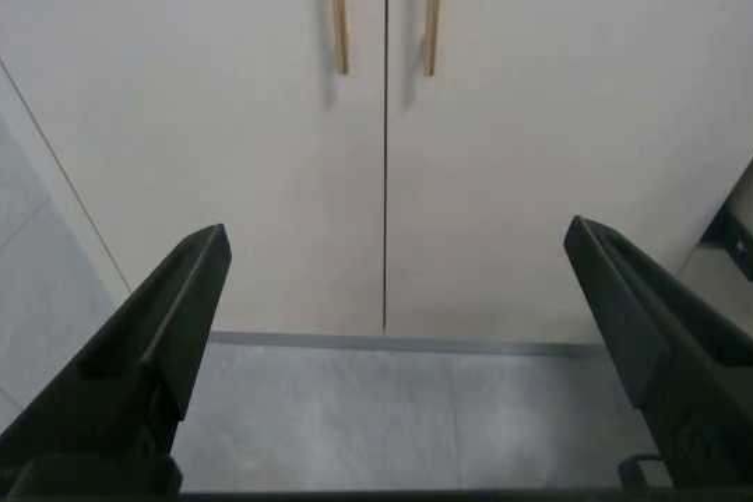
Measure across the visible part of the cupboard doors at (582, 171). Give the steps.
Physical size ≈ 41.6 cm
Edge pixels: (389, 171), (742, 171)
Size in pixels = 742 - 389 = 353 px
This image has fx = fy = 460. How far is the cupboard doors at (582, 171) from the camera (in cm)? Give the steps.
Distance from the camera = focal length × physical size / size in pixels = 460 × 41.6 / 353 = 54.2 cm
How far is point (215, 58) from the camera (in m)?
0.473
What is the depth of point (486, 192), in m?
0.579
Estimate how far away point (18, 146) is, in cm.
55.7
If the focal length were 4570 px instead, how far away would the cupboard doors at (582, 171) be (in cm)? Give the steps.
Distance from the camera = focal length × physical size / size in pixels = 4570 × 41.6 / 353 = 538.6 cm
